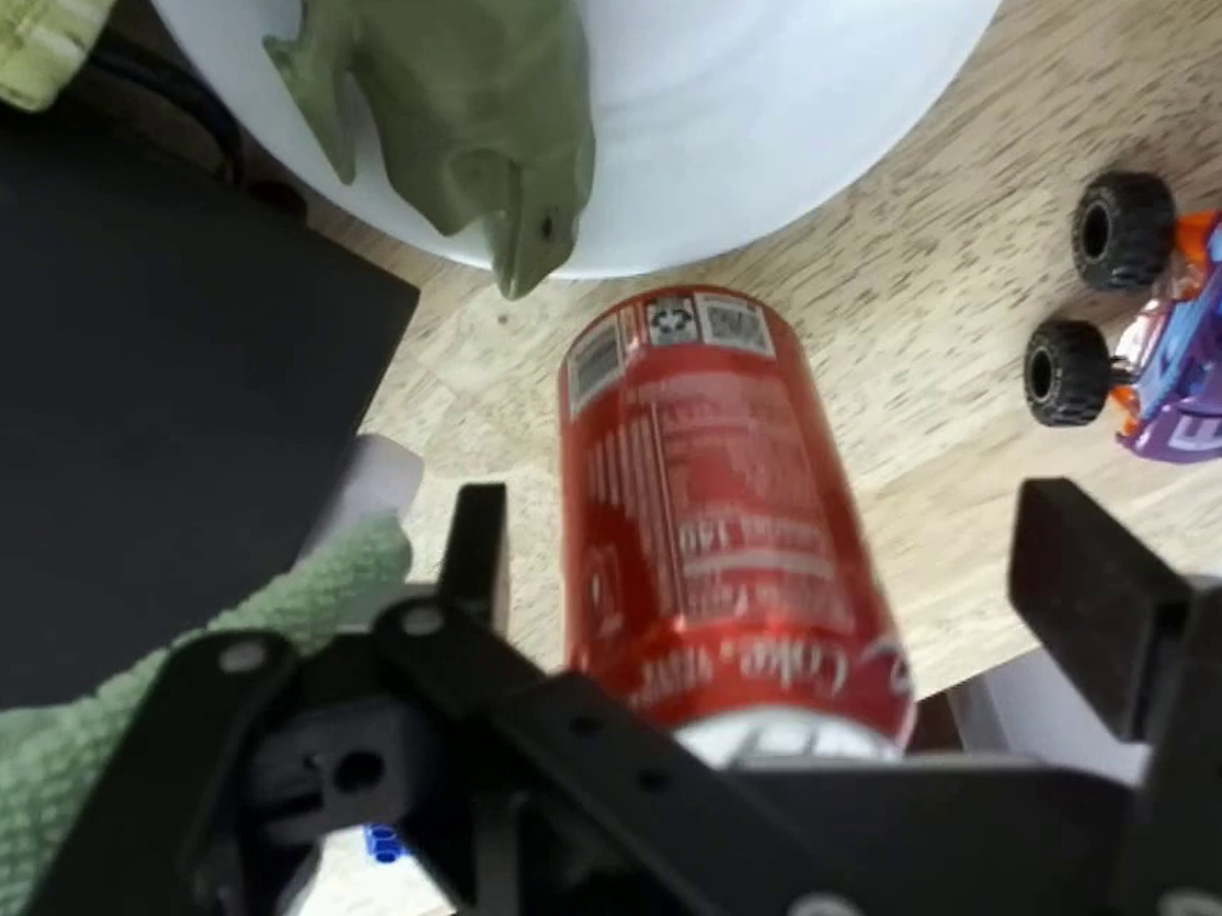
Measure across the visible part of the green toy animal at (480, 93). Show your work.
Actual size ~ 5.7 cm
Endpoints: (289, 93), (588, 93)
Apparent size = 588 - 289 = 299 px
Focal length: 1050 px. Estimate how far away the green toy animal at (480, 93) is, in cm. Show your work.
Distance from the camera = focal length * actual size / apparent size = 1050 * 5.7 / 299 = 20.0 cm
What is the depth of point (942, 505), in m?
0.323
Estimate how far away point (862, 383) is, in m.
0.292
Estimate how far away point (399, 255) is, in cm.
26.6
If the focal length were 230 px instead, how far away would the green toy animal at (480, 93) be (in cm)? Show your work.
Distance from the camera = focal length * actual size / apparent size = 230 * 5.7 / 299 = 4.4 cm
